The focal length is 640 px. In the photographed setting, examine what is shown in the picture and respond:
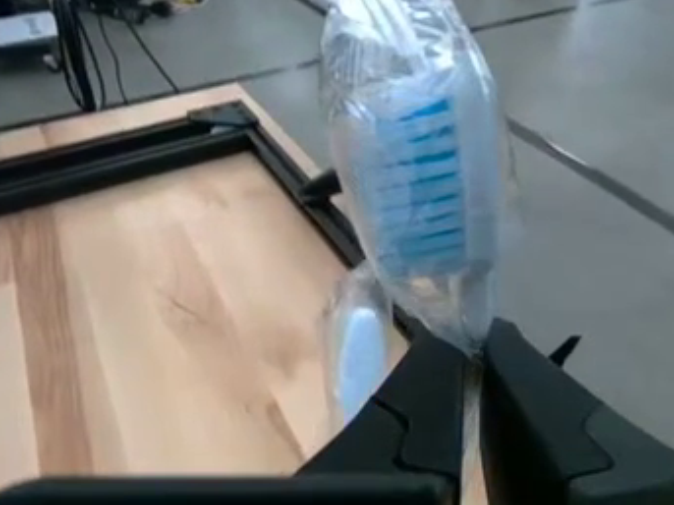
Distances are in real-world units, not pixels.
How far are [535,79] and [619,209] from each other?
109.2cm

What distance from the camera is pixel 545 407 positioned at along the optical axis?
2.80 inches

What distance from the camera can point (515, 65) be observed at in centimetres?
303.1

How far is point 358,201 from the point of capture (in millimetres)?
101

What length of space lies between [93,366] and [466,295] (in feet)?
1.27

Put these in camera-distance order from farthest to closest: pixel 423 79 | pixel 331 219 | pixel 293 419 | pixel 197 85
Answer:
pixel 197 85
pixel 331 219
pixel 293 419
pixel 423 79

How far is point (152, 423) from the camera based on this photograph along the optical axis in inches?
15.59

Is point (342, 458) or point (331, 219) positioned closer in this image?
point (342, 458)

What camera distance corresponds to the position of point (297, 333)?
1.472ft

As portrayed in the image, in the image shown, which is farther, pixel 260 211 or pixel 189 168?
pixel 189 168

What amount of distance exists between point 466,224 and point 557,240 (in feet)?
6.36

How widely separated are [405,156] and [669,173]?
95.36 inches

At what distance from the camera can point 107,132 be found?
69.4 cm

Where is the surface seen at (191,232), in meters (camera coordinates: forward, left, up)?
(0.556, 0.121, 0.017)

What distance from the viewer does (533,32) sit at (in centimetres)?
339.6

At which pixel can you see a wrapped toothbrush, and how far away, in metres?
(405, 177), 0.096 metres

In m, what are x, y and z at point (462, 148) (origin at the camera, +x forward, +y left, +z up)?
(0.094, -0.019, 0.016)

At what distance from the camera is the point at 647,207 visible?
2.02 m
